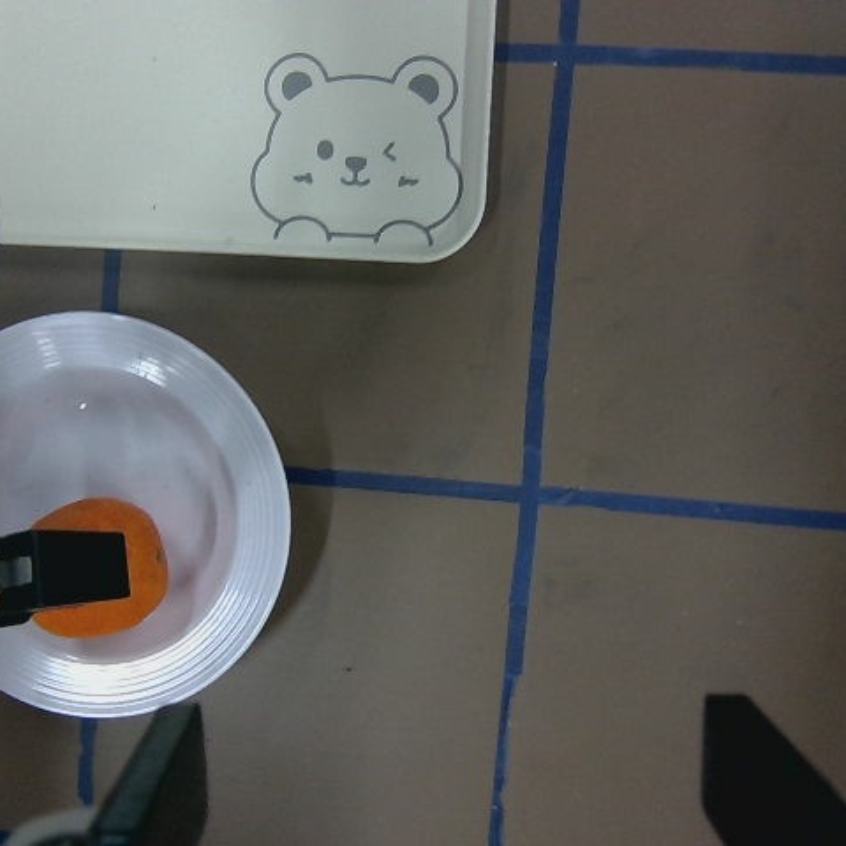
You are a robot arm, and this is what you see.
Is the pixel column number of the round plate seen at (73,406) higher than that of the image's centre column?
No

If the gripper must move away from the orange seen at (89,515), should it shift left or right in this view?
Right

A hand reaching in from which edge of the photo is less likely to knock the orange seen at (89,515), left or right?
Right

